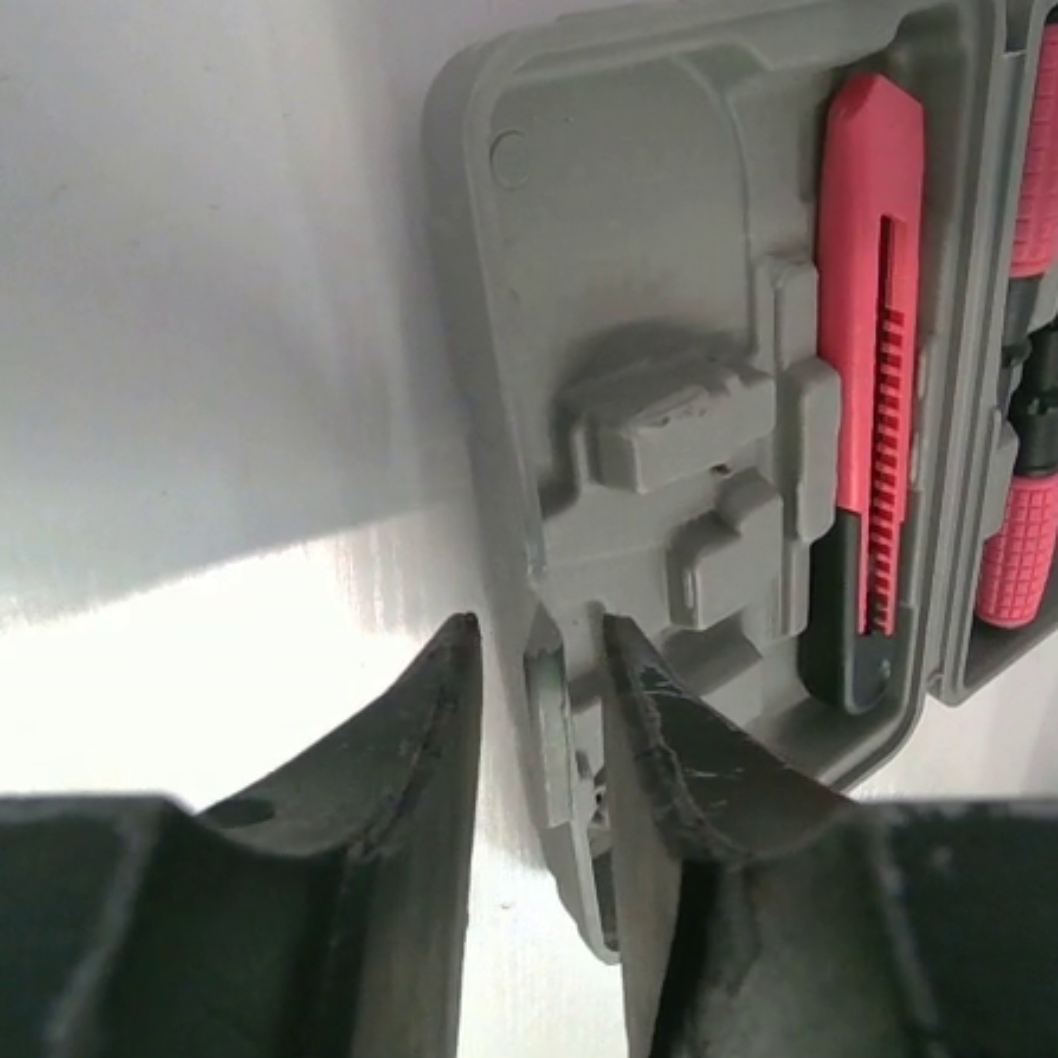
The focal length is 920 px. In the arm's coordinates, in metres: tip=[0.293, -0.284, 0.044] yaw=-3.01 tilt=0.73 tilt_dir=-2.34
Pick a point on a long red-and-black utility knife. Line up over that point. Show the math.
Long red-and-black utility knife: pixel (874, 121)
Where the gripper would land: (443, 566)
Gap right in the image ≈ 0.090 m
Gap up in the image ≈ 0.075 m
Image right, in the arm's axes = (cos(yaw), sin(yaw)) = (cos(-3.01), sin(-3.01)) = (-0.991, -0.131)
Image up, in the arm's axes = (-sin(yaw), cos(yaw)) = (0.131, -0.991)
Move = gap right × image right + gap up × image up = 0.090 × (-0.991, -0.131) + 0.075 × (0.131, -0.991) = (-0.079, -0.086) m
New position = tip + move = (0.293, -0.284) + (-0.079, -0.086) = (0.214, -0.370) m
Length of the move = √((-0.079)² + (-0.086)²) = 0.117 m
Lined up before moving (within 0.02 m)? 0.117 ≥ 0.02, so no
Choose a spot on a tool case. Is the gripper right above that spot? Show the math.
Tool case: pixel (623, 157)
Where the gripper would land: (443, 566)
Gap right in the image ≈ 0.035 m
Gap up in the image ≈ 0.070 m
Image right, in the arm's axes = (cos(yaw), sin(yaw)) = (cos(-3.01), sin(-3.01)) = (-0.991, -0.131)
Image up, in the arm's axes = (-sin(yaw), cos(yaw)) = (0.131, -0.991)
Move = gap right × image right + gap up × image up = 0.035 × (-0.991, -0.131) + 0.070 × (0.131, -0.991) = (-0.026, -0.074) m
New position = tip + move = (0.293, -0.284) + (-0.026, -0.074) = (0.267, -0.358) m
Length of the move = √((-0.026)² + (-0.074)²) = 0.078 m
Lined up (within 0.02 m)? 0.078 ≥ 0.02, so no
